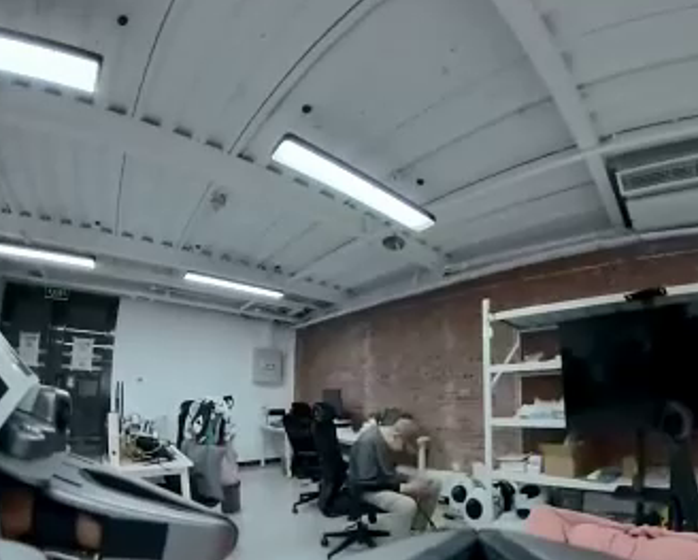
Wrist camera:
> How much more distant from the viewpoint is the spot at [533, 486] than the armchair at [671, 556]?
5.1 feet.
> In this photo, does the spot at [682, 522] lie less than 0.8 feet from the point the shot was taken from? Write 1 for yes and 0 for no.
0
> how far apart the spot at [290, 292] and the armchair at [671, 556]
14.8 feet.
> Where along the depth axis is the spot at [539, 267], counting from the camera?
8.6 feet.
> Compute the depth of the spot at [620, 213] in camera coordinates.
6.3 feet.
> From this vantage point, how far off is the spot at [639, 218]?
5.7 feet.
> The spot at [669, 280] vs the spot at [290, 292]: is the first one farther from the camera? Write 1 for yes and 0 for no.
0
